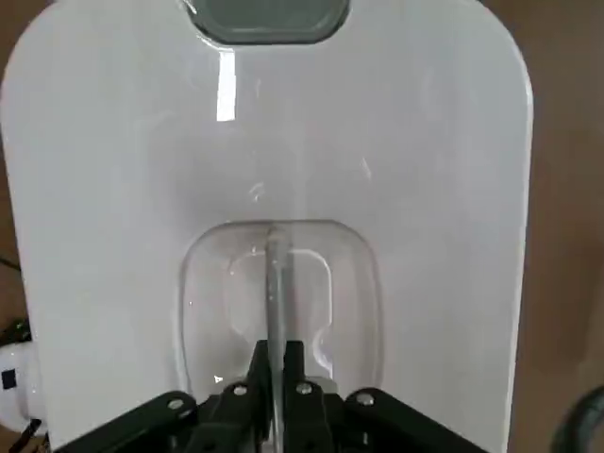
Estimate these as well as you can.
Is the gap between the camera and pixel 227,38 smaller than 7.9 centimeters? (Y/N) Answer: N.
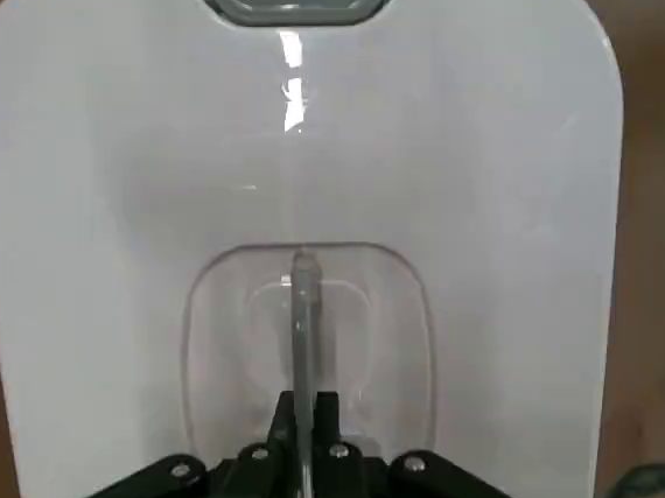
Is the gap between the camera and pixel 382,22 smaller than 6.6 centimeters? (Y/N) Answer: N.
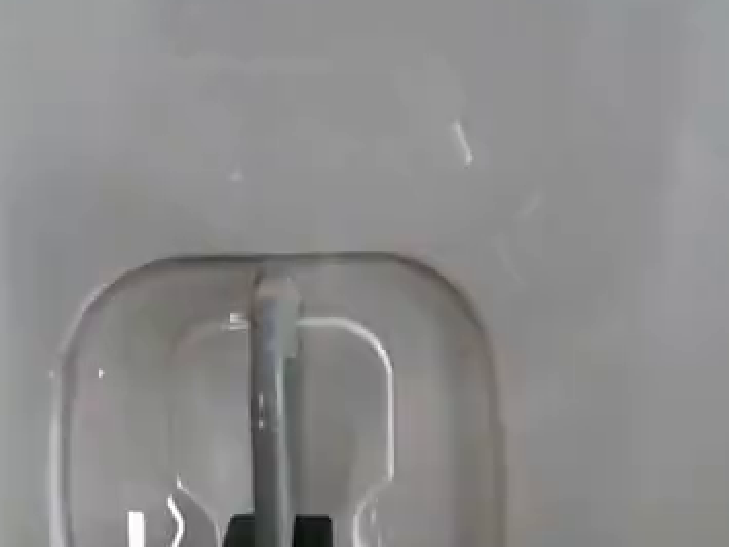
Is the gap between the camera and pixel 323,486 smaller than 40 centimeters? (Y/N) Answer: Y.
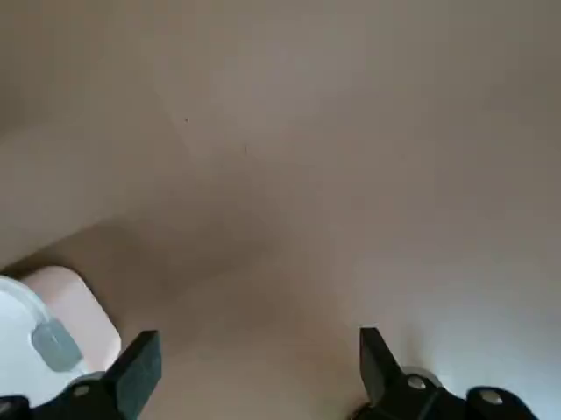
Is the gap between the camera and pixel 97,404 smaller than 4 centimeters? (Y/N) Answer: N.
